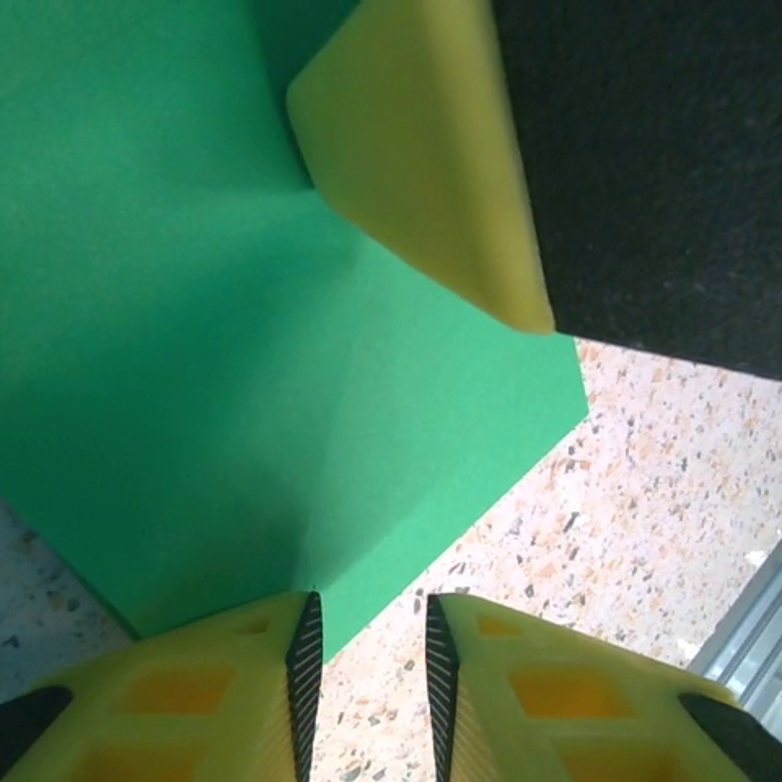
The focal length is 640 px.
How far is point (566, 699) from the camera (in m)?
0.07
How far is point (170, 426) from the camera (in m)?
0.08
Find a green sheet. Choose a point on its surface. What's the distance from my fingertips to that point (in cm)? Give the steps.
Where the fingertips would meet: at (373, 623), depth ≈ 9.3 cm
Green sheet: at (109, 289), depth ≈ 7.1 cm
Ahead = object depth − fingertip depth = 7.1 − 9.3 = -2.2 cm
Right of the fingertips ≈ -3.0 cm
Down from the fingertips ≈ -4.6 cm
Straight-line distance = √(ahead² + right² + down²) = √((-2.2)² + (-3.0)² + (-4.6)²) = 5.9 cm
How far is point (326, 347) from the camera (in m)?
0.09
